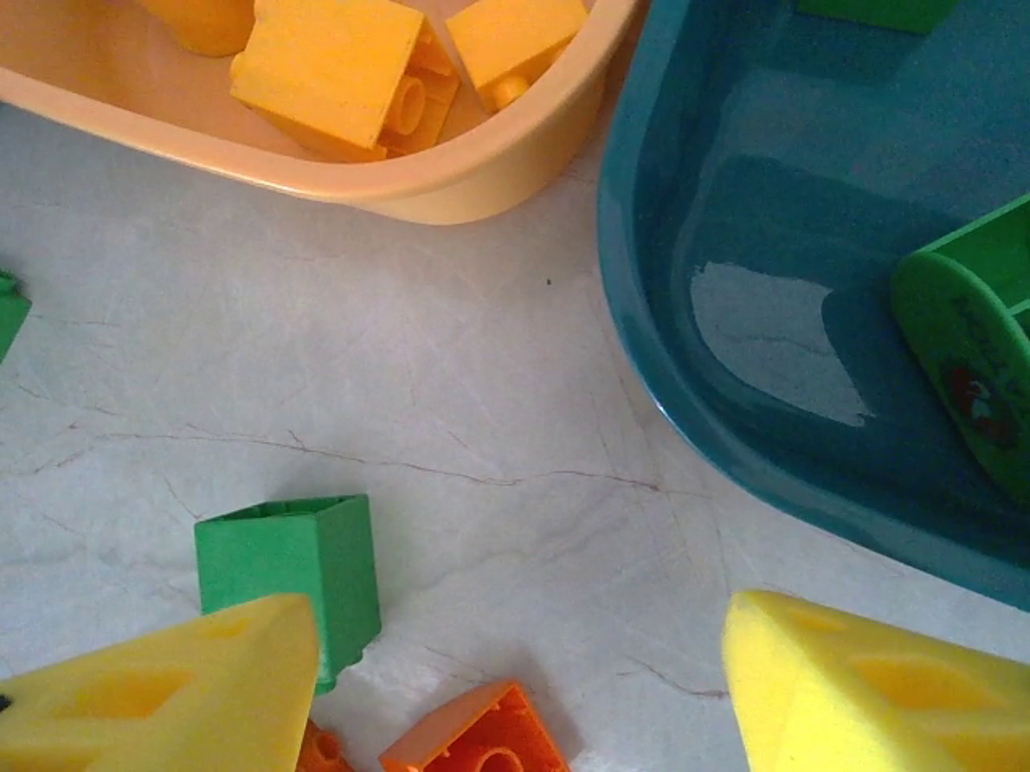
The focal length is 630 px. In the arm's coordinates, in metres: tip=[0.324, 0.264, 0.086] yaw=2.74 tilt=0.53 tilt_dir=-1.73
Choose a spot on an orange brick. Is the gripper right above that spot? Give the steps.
Orange brick: at (485, 745)
Spot straight below the gripper: (556, 537)
Offset right in the picture: about -0.016 m
Offset up in the picture: about -0.047 m
Picture right, in the arm's axes = (cos(yaw), sin(yaw)) = (cos(2.74), sin(2.74)) = (-0.920, 0.391)
Picture up, in the arm's axes = (-sin(yaw), cos(yaw)) = (-0.391, -0.920)
Move = offset right * picture right + offset up * picture up = -0.016 * (-0.920, 0.391) + (-0.047) * (-0.391, -0.920) = (0.033, 0.037) m
Target = tip + move = (0.324, 0.264) + (0.033, 0.037) = (0.357, 0.301) m
Distance to move = sqrt(0.033^2 + 0.037^2) = 0.050 m
Lined up (within 0.02 m)? 0.050 >= 0.02, so no
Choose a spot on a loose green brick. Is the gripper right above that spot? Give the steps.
Loose green brick: at (290, 571)
Spot straight below the gripper: (556, 537)
Offset right in the picture: about -0.058 m
Offset up in the picture: about -0.003 m
Picture right, in the arm's axes = (cos(yaw), sin(yaw)) = (cos(2.74), sin(2.74)) = (-0.920, 0.391)
Picture up, in the arm's axes = (-sin(yaw), cos(yaw)) = (-0.391, -0.920)
Move = offset right * picture right + offset up * picture up = -0.058 * (-0.920, 0.391) + (-0.003) * (-0.391, -0.920) = (0.055, -0.020) m
Target = tip + move = (0.324, 0.264) + (0.055, -0.020) = (0.379, 0.244) m
Distance to move = sqrt(0.055^2 + (-0.020)^2) = 0.059 m
Lined up (within 0.02 m)? 0.059 >= 0.02, so no
